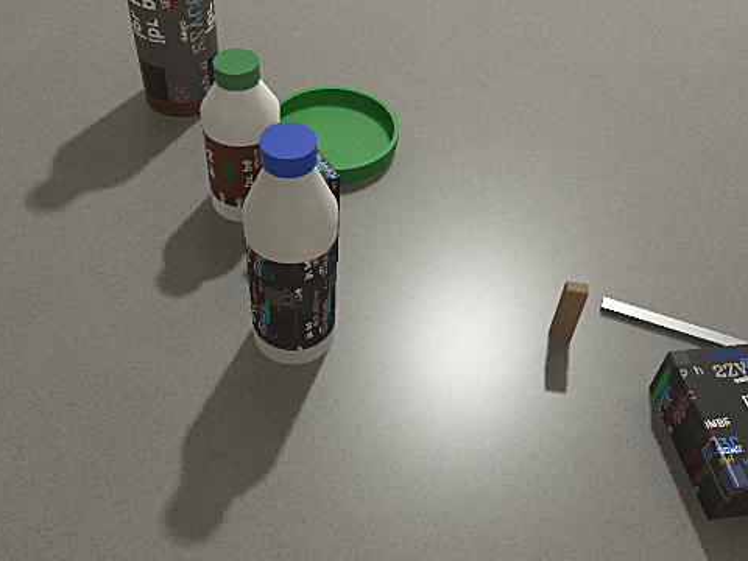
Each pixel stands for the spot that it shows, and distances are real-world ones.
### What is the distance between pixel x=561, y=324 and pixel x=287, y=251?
19.5 centimetres.

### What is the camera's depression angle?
49°.

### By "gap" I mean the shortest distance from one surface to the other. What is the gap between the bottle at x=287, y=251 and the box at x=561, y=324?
14.3 centimetres.

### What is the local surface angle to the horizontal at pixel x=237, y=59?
0°.

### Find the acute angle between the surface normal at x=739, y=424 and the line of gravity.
0°.

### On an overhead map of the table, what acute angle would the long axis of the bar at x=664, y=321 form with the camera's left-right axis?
21°.

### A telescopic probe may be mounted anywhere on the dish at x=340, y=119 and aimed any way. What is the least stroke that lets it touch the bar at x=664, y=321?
19.8 centimetres.

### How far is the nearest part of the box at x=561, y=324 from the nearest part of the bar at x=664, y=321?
3.2 centimetres.

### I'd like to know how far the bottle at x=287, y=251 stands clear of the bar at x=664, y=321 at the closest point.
18.3 centimetres.

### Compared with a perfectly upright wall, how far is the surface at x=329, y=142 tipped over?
90°.

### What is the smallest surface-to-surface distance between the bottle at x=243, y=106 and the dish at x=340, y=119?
1.2 centimetres.

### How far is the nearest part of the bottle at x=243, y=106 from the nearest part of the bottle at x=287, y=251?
8.1 centimetres.

